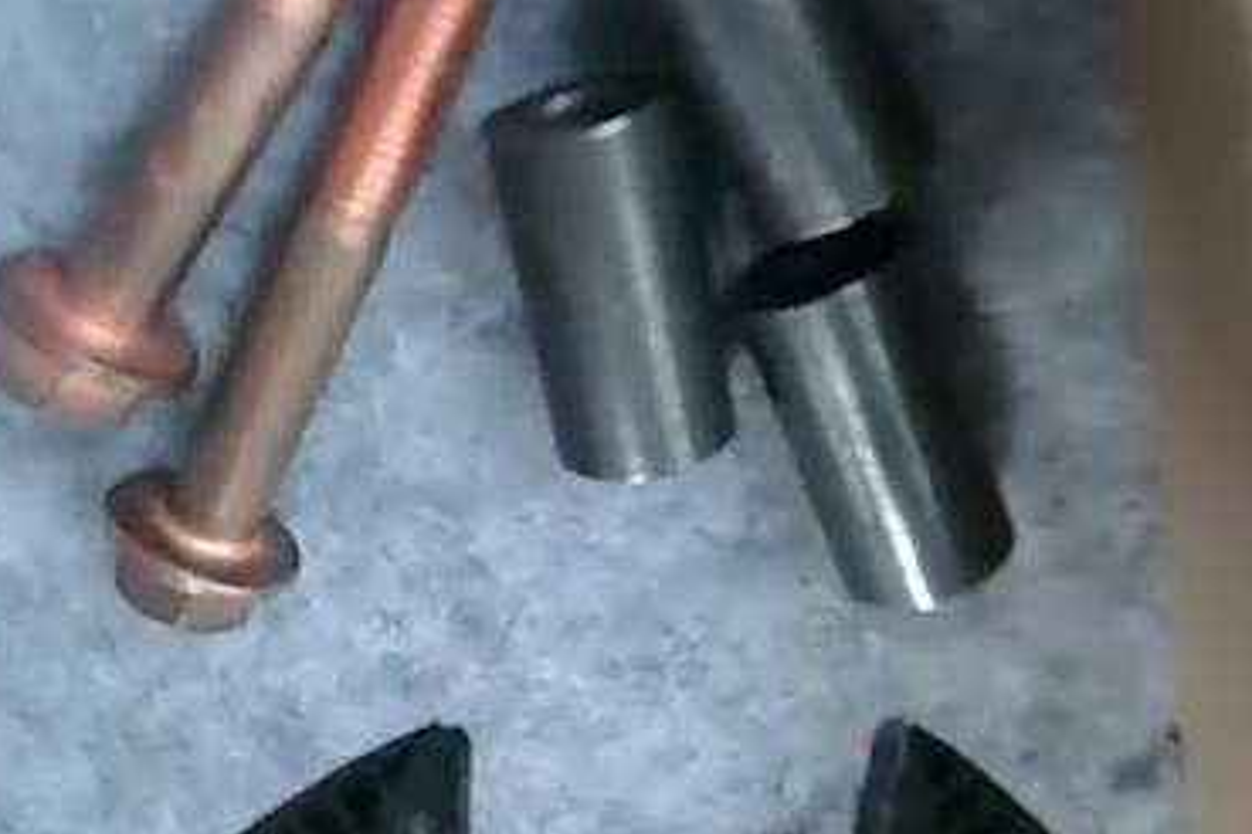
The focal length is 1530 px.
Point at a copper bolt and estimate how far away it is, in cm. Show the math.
Pixel: (205, 544)
Edge pixels: (155, 619), (487, 16)
Size in pixels = sqrt((487 - 155)**2 + (619 - 16)**2) = 688 px
Real size ~ 6.8 cm
Depth = focal length * real size / size in pixels = 1530 * 6.8 / 688 = 15.1 cm
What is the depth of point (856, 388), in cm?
13.8
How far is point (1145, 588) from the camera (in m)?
0.163
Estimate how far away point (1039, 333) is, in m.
0.151
